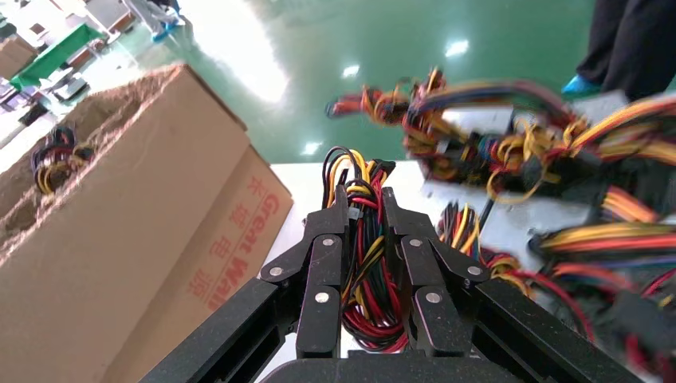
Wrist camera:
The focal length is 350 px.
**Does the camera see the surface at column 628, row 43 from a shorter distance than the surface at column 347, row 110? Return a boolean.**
false

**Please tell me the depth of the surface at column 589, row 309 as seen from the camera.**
Somewhere near 9.0 in.

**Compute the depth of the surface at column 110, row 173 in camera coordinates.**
Around 14.0 in.

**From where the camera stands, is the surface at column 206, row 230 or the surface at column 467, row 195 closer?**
It's the surface at column 467, row 195.

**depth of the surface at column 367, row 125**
Roughly 79.0 in from the viewpoint.

